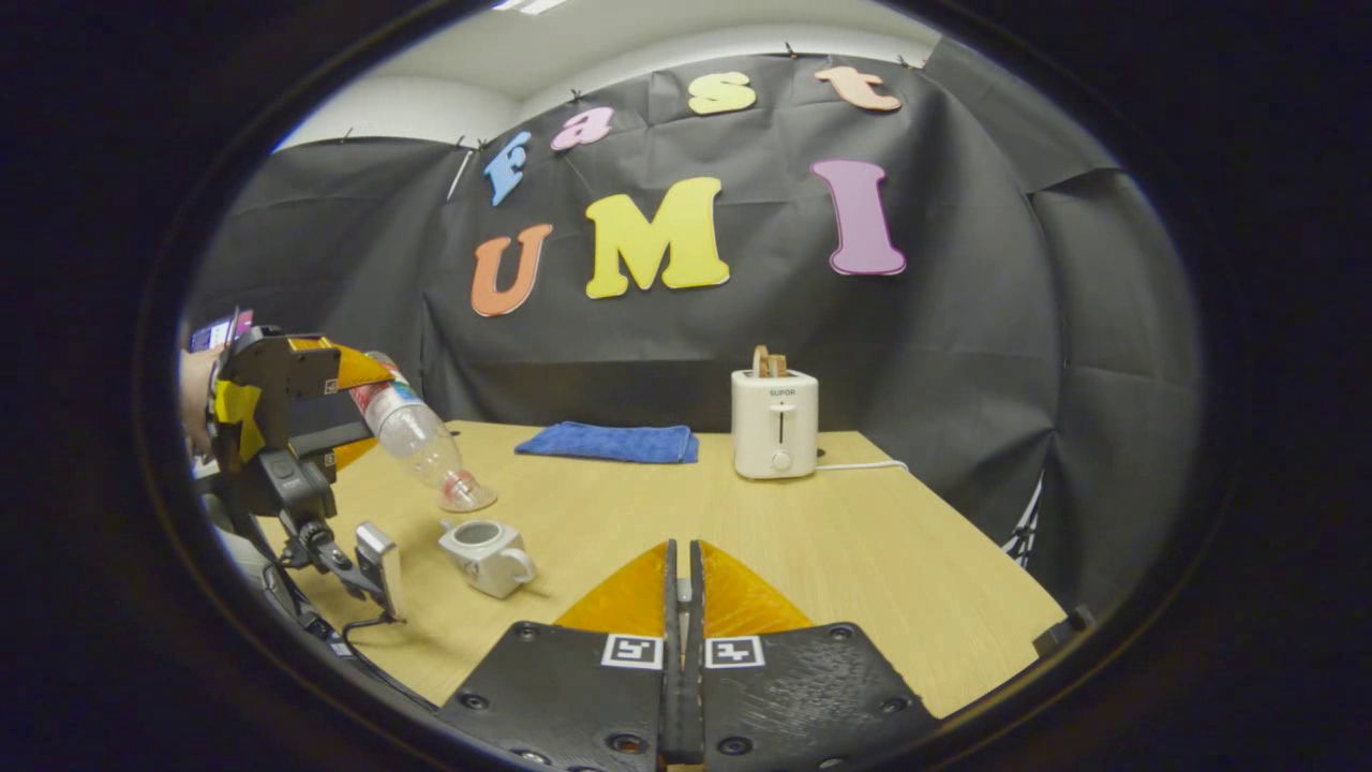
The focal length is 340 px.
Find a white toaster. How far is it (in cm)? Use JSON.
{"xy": [774, 400], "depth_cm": 46.0}
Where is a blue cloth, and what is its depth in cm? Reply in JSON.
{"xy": [650, 446], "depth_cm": 62.9}
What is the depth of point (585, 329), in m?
0.787
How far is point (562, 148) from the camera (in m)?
0.783
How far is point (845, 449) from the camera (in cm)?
58.4
